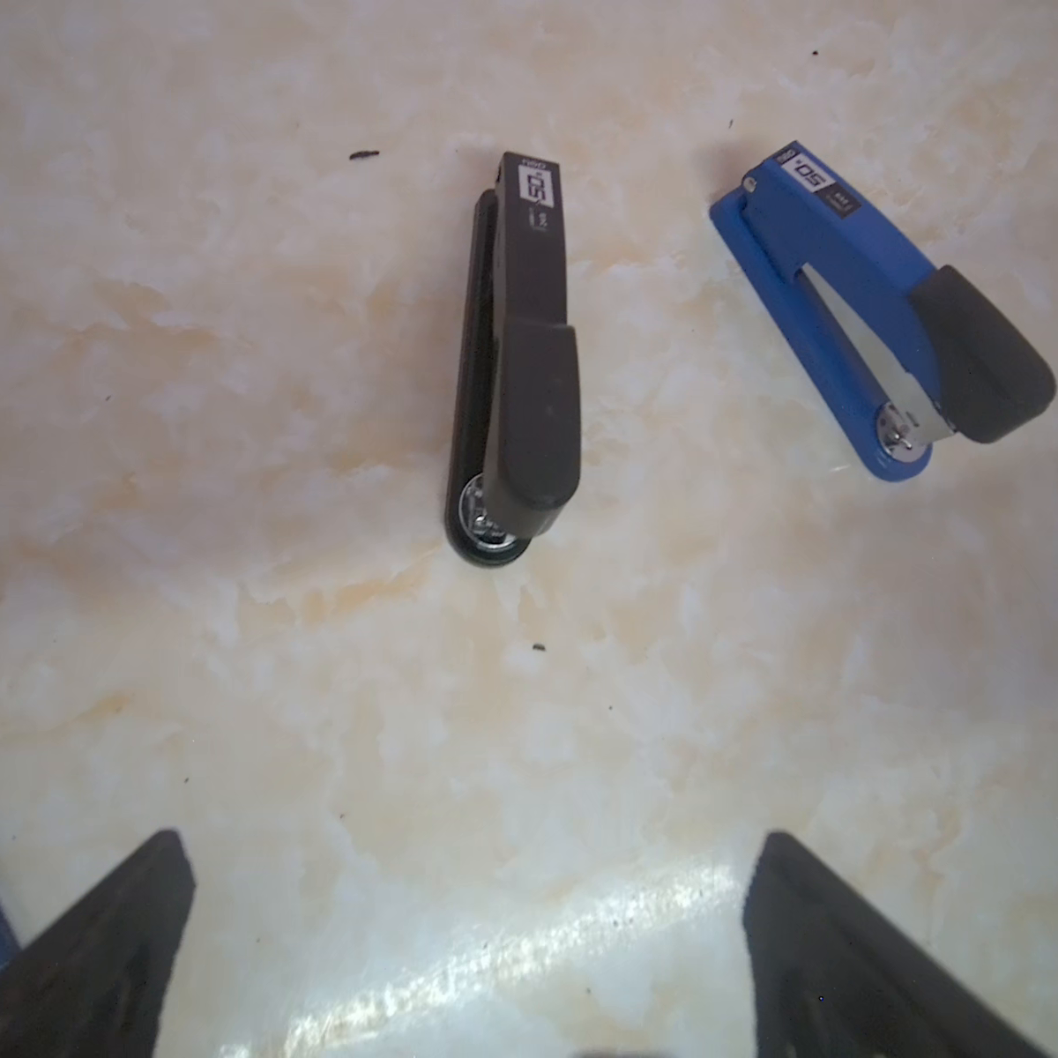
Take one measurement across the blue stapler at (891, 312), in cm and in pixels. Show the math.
Real size ≈ 13.9 cm
Endpoints: (787, 146), (971, 439)
Apparent size = √((971 - 787)² + (439 - 146)²) = 346 px
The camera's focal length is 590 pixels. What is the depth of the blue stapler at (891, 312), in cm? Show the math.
Distance from the camera = focal length × real size / apparent size = 590 × 13.9 / 346 = 23.7 cm
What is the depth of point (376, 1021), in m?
0.215
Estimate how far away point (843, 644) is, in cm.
26.9
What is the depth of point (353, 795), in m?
0.224
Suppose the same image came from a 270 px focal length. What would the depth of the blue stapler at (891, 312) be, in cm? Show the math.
Distance from the camera = focal length × real size / apparent size = 270 × 13.9 / 346 = 10.8 cm
